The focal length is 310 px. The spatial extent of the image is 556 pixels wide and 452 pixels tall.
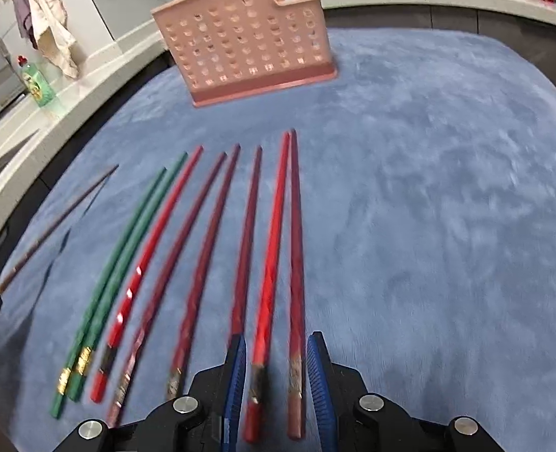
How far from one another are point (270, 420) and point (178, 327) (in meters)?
0.080

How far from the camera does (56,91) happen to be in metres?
0.832

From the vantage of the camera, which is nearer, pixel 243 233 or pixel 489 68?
pixel 243 233

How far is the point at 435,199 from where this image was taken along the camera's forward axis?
0.189 metres

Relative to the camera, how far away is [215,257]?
0.203m

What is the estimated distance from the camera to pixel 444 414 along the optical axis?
0.109 meters

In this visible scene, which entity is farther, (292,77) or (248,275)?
(292,77)

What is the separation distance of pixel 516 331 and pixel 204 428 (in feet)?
0.499

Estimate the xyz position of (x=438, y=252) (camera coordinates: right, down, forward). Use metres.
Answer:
(0.092, 0.013, 0.164)

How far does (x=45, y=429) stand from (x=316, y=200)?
259 mm

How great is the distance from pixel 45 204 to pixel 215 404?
43.0 cm

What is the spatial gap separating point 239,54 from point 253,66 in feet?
0.073

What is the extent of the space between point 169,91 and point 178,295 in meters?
0.405

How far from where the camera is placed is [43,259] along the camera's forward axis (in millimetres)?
269

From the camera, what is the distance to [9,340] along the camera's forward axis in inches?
8.25

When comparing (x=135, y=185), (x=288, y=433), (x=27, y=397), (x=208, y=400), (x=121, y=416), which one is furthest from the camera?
(x=135, y=185)

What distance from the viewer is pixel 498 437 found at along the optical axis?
0.092 meters

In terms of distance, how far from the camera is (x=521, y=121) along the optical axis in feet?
0.730

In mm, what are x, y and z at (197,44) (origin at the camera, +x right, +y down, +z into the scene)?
(-91, -213, 313)

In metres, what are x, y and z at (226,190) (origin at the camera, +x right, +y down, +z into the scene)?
(-0.040, -0.028, 0.244)

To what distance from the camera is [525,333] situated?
4.66 inches

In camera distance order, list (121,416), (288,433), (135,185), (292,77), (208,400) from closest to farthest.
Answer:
(208,400), (288,433), (121,416), (135,185), (292,77)
